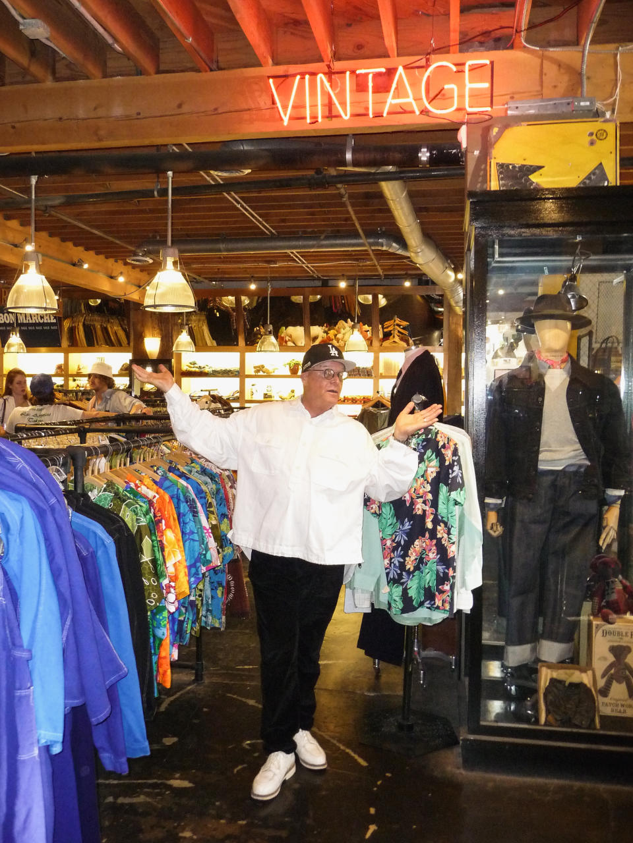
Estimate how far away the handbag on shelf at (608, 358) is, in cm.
322.9
